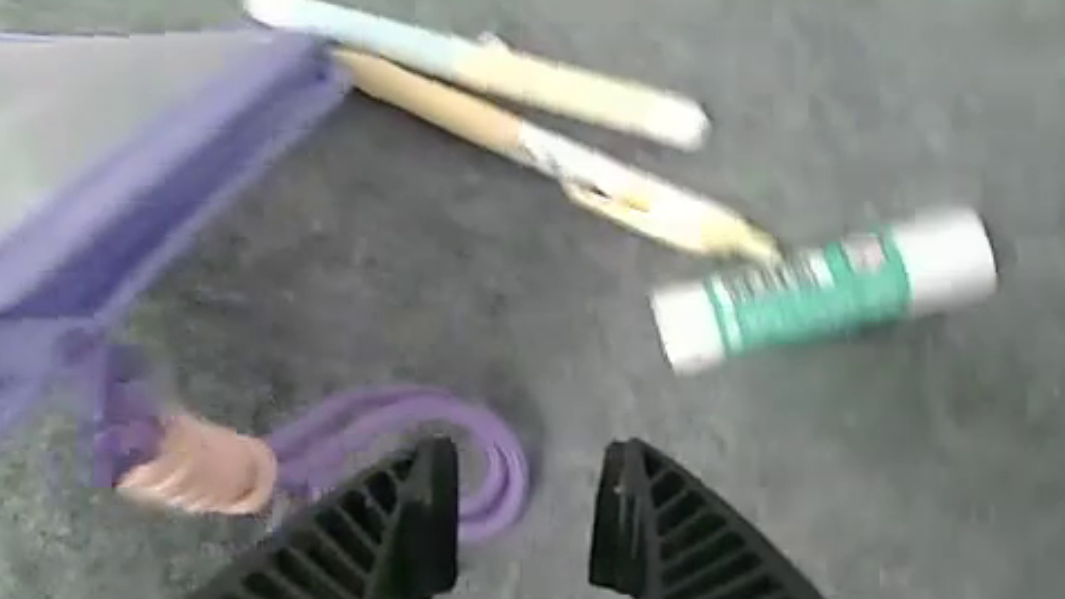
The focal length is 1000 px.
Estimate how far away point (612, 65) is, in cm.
29.3
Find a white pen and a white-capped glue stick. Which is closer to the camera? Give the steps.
White pen: pixel (635, 108), depth ≈ 27.7 cm
White-capped glue stick: pixel (920, 264), depth ≈ 24.6 cm
Comparison: 24.6 < 27.7
Closer to the camera: white-capped glue stick
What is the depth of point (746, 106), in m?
0.284
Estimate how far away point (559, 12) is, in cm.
30.1
